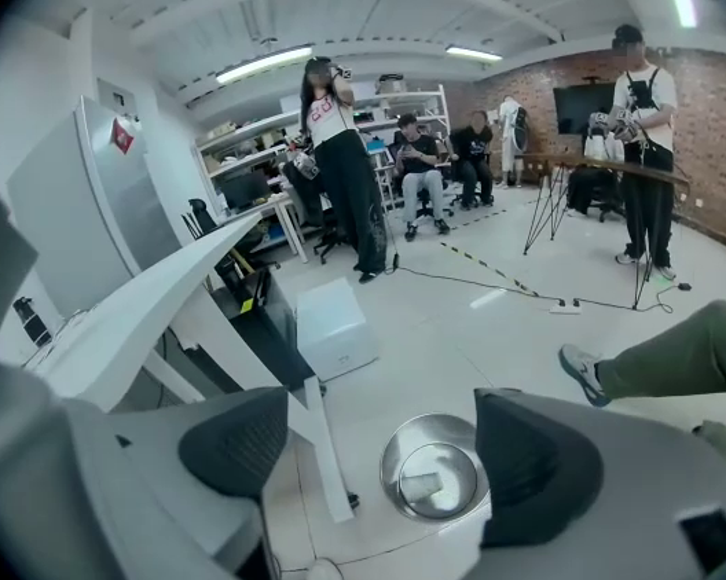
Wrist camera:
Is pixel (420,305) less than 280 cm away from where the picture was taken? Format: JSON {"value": true}
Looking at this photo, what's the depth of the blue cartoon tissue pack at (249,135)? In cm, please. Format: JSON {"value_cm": null}
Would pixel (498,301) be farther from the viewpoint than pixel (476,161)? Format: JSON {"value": false}
